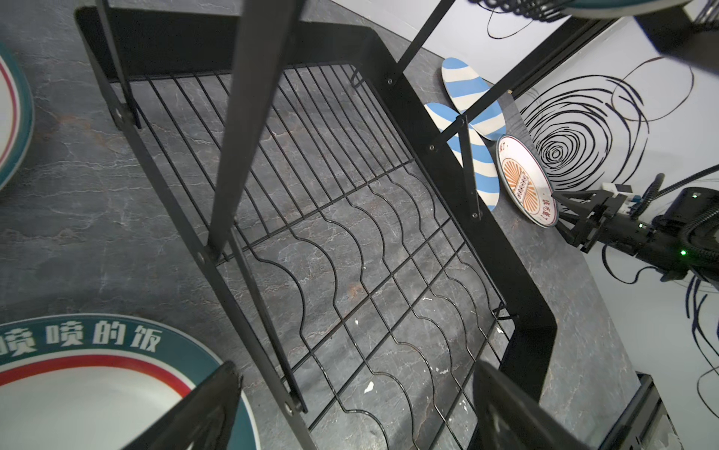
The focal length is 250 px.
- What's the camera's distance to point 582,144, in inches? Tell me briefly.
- From the lens, point 582,144 is about 25.3 in away.
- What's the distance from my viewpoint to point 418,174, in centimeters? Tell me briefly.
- From the viewpoint of this photo, point 418,174 is 36.0 cm away.
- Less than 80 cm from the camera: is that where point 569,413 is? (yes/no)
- yes
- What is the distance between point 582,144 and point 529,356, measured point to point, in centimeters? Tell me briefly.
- In the real scene, point 582,144 and point 529,356 are separated by 62.3 cm, point to point.
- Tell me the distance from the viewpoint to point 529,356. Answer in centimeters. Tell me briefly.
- From the viewpoint of this photo, point 529,356 is 28.4 cm away.
